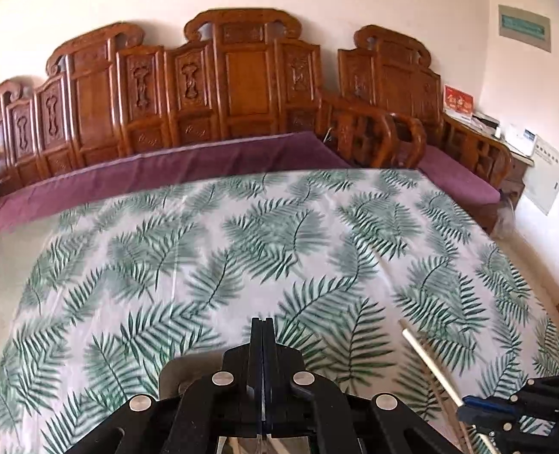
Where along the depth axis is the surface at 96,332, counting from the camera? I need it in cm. 25.8
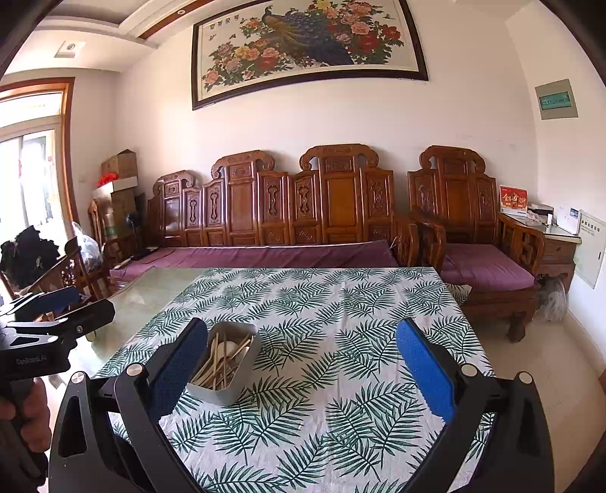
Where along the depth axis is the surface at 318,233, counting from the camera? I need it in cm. 153.0
